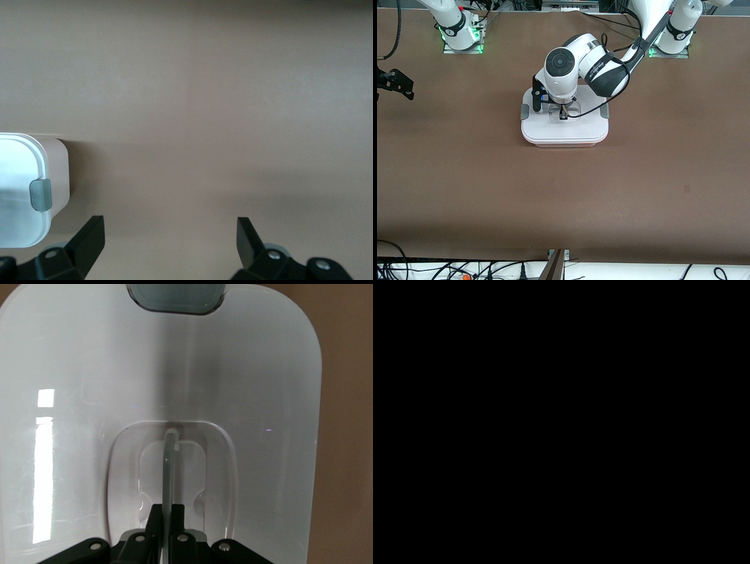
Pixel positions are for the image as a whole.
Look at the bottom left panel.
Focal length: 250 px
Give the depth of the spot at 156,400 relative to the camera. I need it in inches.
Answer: Approximately 6.9 inches.
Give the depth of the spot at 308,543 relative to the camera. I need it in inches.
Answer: Approximately 8.5 inches.
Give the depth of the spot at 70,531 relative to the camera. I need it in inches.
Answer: Approximately 7.0 inches.
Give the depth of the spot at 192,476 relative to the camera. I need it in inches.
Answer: Approximately 7.2 inches.
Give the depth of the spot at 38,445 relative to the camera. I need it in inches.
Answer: Approximately 6.7 inches.
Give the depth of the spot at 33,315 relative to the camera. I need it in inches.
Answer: Approximately 6.3 inches.
